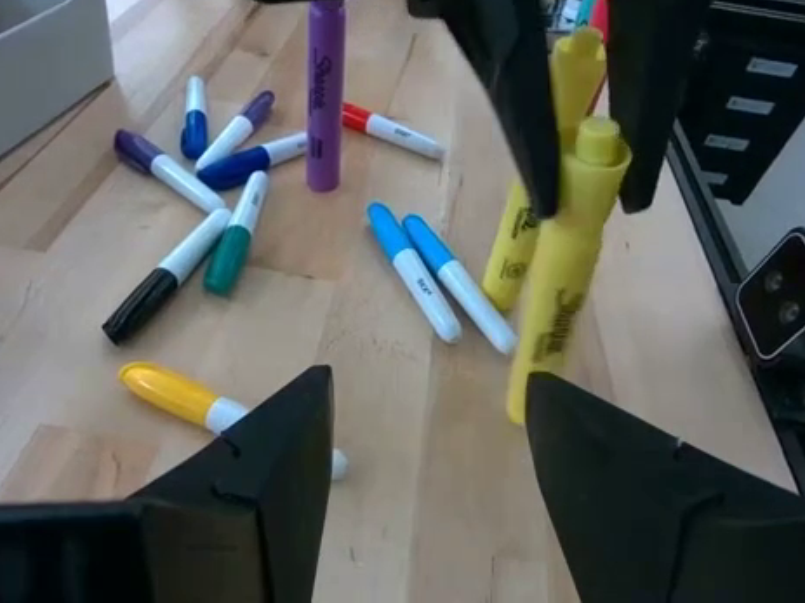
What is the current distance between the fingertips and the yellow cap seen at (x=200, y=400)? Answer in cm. 11.4
